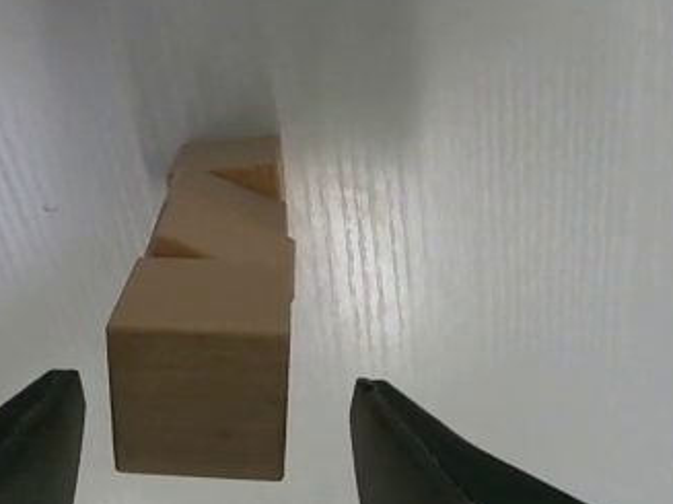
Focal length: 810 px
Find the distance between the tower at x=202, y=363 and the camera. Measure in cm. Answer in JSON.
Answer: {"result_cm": 13.1}
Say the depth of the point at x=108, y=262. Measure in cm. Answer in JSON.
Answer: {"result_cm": 24.8}
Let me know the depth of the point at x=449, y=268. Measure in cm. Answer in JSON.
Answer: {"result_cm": 25.3}
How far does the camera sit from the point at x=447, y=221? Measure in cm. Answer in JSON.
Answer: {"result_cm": 24.7}
